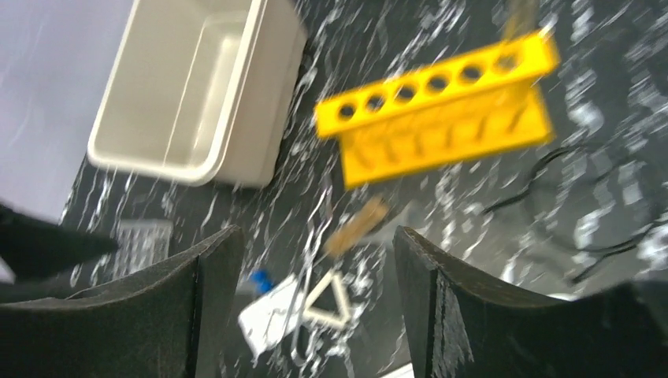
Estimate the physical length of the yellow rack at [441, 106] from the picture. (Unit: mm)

The actual length of the yellow rack at [441, 106] is close to 233 mm.

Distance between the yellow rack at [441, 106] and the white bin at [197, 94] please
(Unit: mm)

The white bin at [197, 94] lies at a distance from the yellow rack at [441, 106] of about 392 mm.

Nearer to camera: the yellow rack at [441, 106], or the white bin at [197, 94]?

From the camera's viewpoint, the closer of the yellow rack at [441, 106] and the white bin at [197, 94] is the yellow rack.

